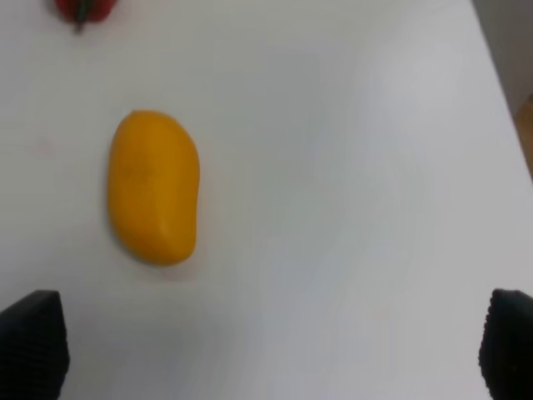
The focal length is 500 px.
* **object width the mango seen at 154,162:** 6.3 cm
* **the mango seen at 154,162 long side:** 11.4 cm
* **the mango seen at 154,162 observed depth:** 35.3 cm
